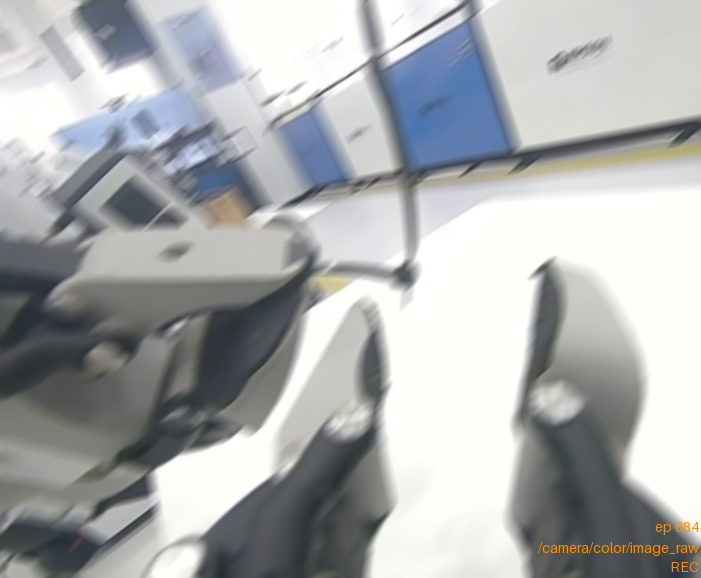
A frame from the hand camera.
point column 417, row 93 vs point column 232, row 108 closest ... point column 417, row 93
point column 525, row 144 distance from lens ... 297 centimeters
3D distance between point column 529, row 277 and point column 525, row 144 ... 289 centimeters
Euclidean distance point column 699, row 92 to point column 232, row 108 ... 438 centimeters
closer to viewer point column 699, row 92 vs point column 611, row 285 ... point column 611, row 285
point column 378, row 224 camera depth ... 327 centimeters
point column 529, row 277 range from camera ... 44 centimeters
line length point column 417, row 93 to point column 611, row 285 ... 346 centimeters
